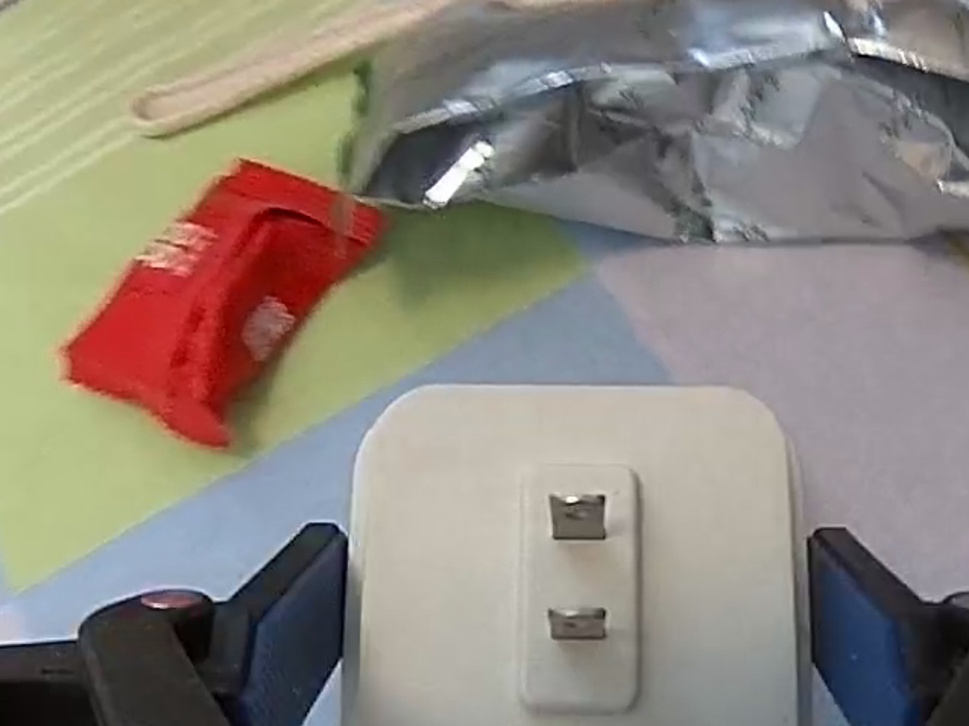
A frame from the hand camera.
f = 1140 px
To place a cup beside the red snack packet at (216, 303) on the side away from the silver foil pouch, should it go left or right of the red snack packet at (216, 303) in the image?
left
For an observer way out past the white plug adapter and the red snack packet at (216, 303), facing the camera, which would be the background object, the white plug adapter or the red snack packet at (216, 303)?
the white plug adapter
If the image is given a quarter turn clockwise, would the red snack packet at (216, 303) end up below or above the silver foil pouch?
above
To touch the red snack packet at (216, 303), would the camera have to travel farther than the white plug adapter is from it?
yes
